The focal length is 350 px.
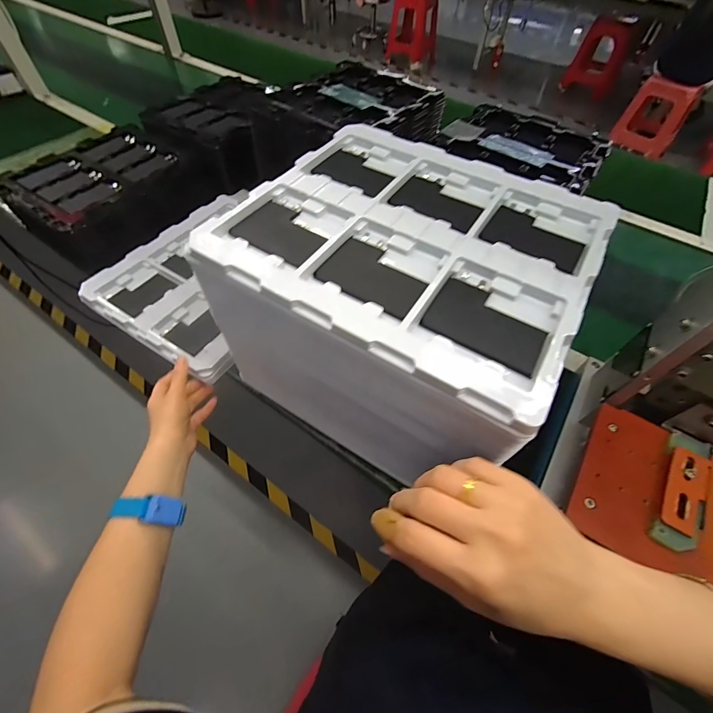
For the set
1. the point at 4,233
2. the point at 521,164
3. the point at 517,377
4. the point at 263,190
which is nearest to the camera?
the point at 517,377

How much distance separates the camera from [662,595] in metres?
0.192

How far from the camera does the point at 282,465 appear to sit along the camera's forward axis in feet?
3.704

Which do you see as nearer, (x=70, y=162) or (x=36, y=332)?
(x=70, y=162)

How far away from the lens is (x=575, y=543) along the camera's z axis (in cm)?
20.1

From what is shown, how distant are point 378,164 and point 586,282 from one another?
0.255 meters

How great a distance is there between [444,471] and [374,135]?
1.295ft

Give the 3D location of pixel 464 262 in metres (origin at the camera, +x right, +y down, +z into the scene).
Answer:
(0.093, -0.082, 0.304)

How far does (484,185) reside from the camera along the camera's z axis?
1.231 ft

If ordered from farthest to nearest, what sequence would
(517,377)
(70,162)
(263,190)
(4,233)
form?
1. (4,233)
2. (70,162)
3. (263,190)
4. (517,377)

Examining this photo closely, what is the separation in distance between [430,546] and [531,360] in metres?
0.148

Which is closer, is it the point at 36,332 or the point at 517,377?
the point at 517,377

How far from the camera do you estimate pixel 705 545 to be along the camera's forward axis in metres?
0.284

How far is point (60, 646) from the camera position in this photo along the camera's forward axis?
0.273 meters

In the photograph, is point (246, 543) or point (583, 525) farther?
point (246, 543)

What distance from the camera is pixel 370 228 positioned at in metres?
0.330

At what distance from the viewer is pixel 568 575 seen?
0.187 m

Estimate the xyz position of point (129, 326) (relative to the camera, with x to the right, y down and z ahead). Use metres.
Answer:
(-0.330, -0.044, 0.510)

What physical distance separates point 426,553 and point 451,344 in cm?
13.8

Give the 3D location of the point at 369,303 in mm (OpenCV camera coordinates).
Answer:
(10, -42, 277)

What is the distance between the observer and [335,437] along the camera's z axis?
17.31 inches

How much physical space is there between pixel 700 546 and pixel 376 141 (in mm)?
499
